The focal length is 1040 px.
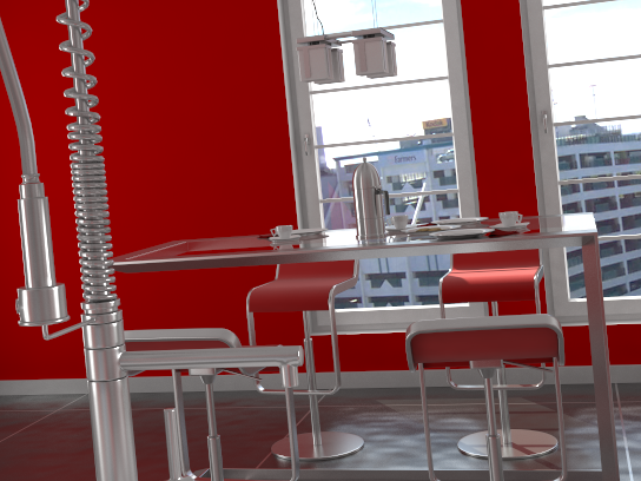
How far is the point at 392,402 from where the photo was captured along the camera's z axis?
5.51m

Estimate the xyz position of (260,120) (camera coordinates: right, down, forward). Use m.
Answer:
(-0.34, -0.68, 5.87)

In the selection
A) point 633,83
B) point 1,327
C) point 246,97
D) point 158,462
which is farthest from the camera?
point 1,327

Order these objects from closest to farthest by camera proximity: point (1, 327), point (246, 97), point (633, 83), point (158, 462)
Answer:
point (158, 462) → point (633, 83) → point (246, 97) → point (1, 327)

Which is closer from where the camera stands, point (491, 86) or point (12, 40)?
point (491, 86)

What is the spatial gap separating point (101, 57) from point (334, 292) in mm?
2421

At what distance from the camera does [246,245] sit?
12.7 feet

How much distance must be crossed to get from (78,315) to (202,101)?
4.94ft

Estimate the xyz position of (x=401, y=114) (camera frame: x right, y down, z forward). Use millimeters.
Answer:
(445, -696, 5813)

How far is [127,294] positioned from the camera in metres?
6.17

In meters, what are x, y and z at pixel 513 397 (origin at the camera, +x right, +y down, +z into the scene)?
(0.96, 0.79, 5.42)

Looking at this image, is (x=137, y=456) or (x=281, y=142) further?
(x=281, y=142)

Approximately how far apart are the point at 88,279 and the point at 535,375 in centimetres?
487

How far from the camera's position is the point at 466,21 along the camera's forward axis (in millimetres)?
5558

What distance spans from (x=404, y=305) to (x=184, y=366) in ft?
16.2

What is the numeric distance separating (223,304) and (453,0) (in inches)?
84.1

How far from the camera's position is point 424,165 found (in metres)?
5.81

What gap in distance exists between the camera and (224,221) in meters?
5.98

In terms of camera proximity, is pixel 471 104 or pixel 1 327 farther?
pixel 1 327

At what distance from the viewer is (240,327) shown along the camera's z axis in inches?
237

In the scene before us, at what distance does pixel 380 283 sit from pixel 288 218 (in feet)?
2.07

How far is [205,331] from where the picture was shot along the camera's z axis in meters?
2.93

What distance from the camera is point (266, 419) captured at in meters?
5.36
